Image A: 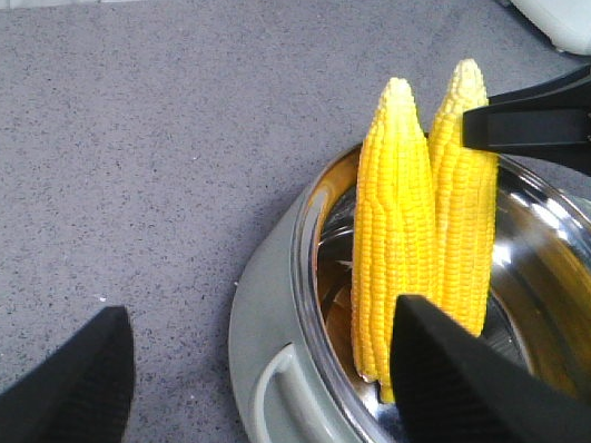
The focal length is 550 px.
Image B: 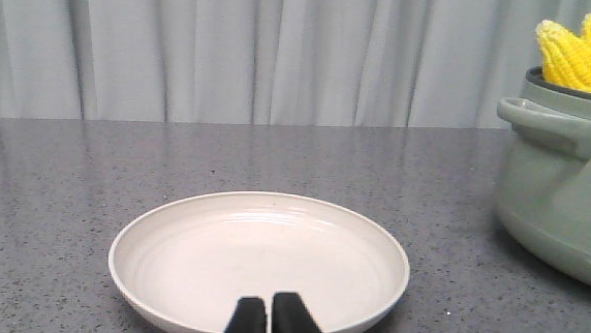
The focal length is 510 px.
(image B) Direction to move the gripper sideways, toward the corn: right.
